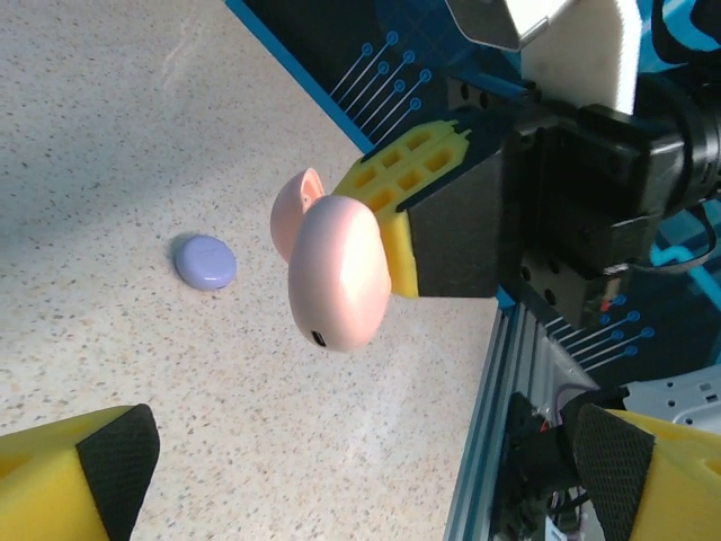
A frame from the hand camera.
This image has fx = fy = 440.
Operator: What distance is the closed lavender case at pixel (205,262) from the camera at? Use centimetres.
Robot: ~35.3 cm.
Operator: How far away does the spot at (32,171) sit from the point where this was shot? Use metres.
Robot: ~0.320 m.
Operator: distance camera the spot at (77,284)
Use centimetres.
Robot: ~29.8 cm.
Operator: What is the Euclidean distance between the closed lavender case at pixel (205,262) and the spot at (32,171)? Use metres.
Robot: ~0.139 m.
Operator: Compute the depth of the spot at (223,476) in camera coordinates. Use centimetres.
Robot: ~29.4 cm.
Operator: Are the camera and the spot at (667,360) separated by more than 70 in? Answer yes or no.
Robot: No.
